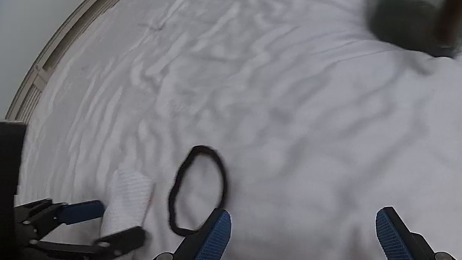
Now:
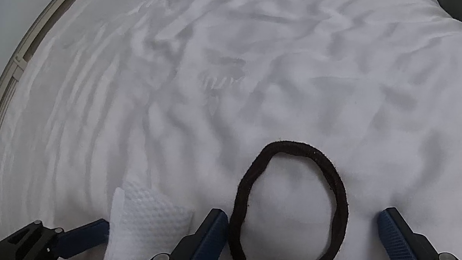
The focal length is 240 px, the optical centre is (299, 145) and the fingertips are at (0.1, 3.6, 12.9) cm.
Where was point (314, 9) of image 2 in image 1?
[247, 49]
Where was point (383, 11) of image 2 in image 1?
[298, 44]
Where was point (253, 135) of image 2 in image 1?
[190, 141]
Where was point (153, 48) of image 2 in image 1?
[144, 81]
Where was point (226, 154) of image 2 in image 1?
[176, 152]
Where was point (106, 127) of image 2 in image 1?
[112, 135]
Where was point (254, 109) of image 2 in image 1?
[193, 126]
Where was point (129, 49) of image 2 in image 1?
[129, 80]
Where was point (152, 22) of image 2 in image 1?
[146, 59]
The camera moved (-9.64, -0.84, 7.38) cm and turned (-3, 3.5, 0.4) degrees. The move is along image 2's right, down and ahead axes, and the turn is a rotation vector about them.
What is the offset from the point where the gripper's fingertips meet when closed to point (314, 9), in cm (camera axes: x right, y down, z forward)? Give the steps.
Same point in image 1: (247, 49)
Lens distortion: too large to triangulate
Depth by eye ≈ 19.7 cm
Right of the camera ≈ 1.4 cm
Down from the camera ≈ -12.7 cm
Offset = (right, down, depth) − fingertips = (1.4, -12.7, 19.7) − (0.1, 3.6, 12.9) = (1.3, -16.3, 6.8) cm
If I closed now, would that point be between the fingertips? no
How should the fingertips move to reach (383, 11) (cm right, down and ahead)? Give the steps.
Same point in image 1: (298, 44)
Lens distortion: too large to triangulate
Depth by eye ≈ 19.0 cm
Right of the camera ≈ 7.9 cm
Down from the camera ≈ -12.6 cm
Offset = (right, down, depth) − fingertips = (7.9, -12.6, 19.0) − (0.1, 3.6, 12.9) = (7.8, -16.2, 6.1) cm
If I closed now, would that point be between the fingertips? no
